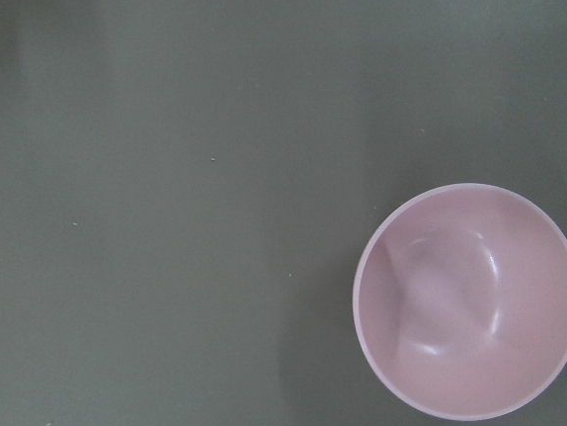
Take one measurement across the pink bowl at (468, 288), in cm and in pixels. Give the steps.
Actual span ≈ 13.2 cm
Edge pixels: (467, 184), (467, 419)
Span in the image = 419 - 184 = 235 px
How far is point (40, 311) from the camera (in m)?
0.30
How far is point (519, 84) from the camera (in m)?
0.32
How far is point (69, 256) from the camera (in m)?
0.30
